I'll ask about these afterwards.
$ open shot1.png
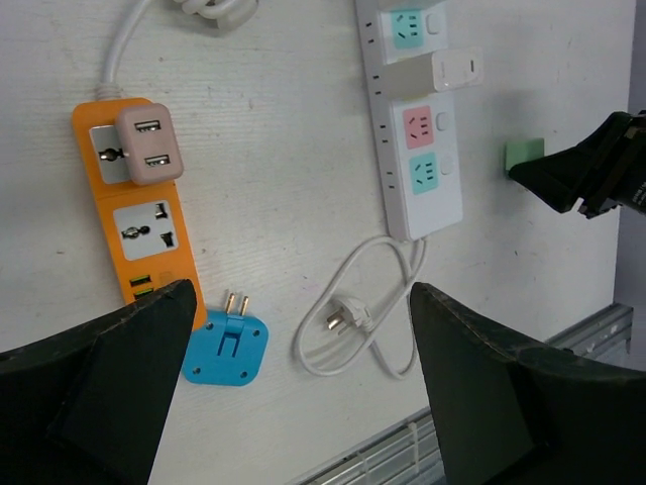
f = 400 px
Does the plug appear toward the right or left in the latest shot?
Left.

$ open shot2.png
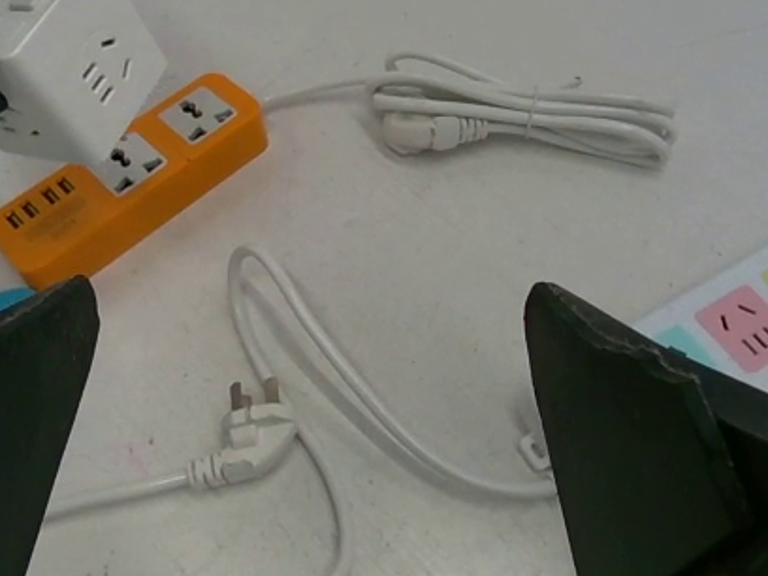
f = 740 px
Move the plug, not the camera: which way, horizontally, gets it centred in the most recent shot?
Right.

